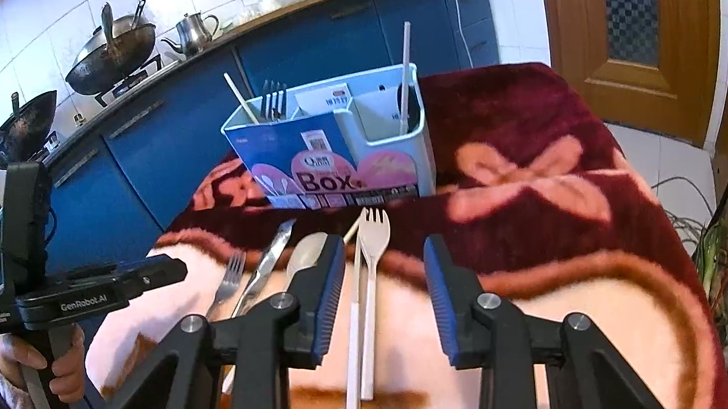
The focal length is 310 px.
(1) Give the 3D distance separating the white fork near (375, 230) and the kettle near (193, 33).
A. 42 cm B. 66 cm C. 103 cm
Solution: C.
(2) how wide would u say the light blue divided organizer box near (338, 150) is
A. 9 cm B. 13 cm C. 18 cm D. 26 cm
Solution: B.
